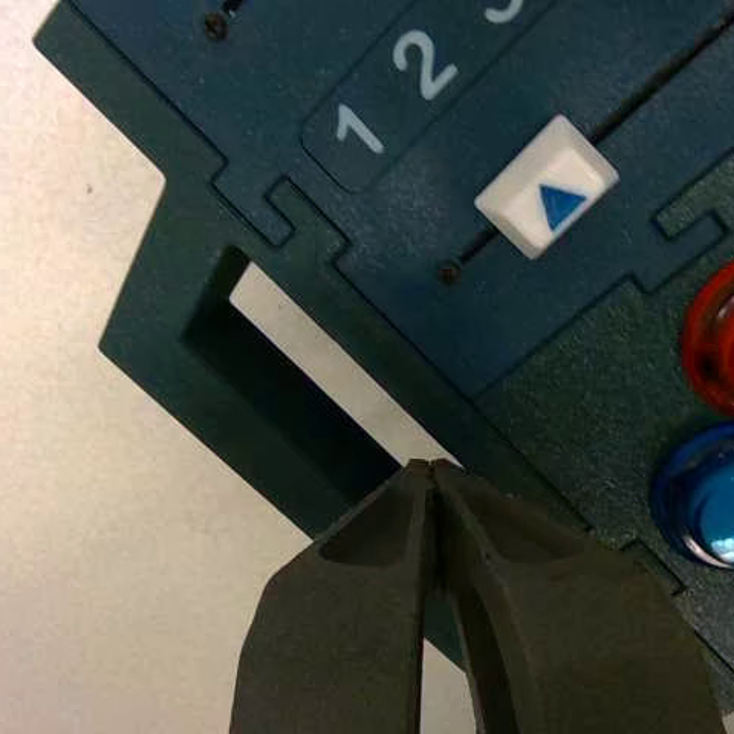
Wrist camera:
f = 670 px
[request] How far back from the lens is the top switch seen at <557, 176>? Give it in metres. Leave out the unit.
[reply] 0.095
